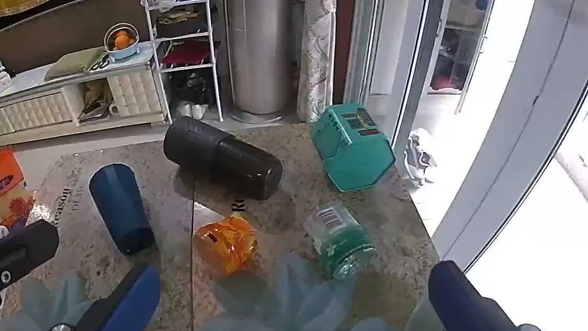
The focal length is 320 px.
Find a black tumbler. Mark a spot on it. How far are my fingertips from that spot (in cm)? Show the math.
Where the fingertips would meet: pixel (299, 260), depth: about 12.9 cm
Black tumbler: pixel (198, 146), depth: about 43.6 cm
Ahead = object depth - fingertip depth = 43.6 - 12.9 = 30.7 cm
Right of the fingertips: about -13.9 cm
Down from the fingertips: about -7.1 cm
Total distance = sqrt(ahead^2 + right^2 + down^2) = sqrt(30.7^2 + (-13.9)^2 + (-7.1)^2) = 34.4 cm
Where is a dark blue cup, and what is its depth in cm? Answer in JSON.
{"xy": [114, 189], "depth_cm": 38.0}
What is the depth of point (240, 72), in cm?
165.8
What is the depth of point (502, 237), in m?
0.70
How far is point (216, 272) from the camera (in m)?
0.38
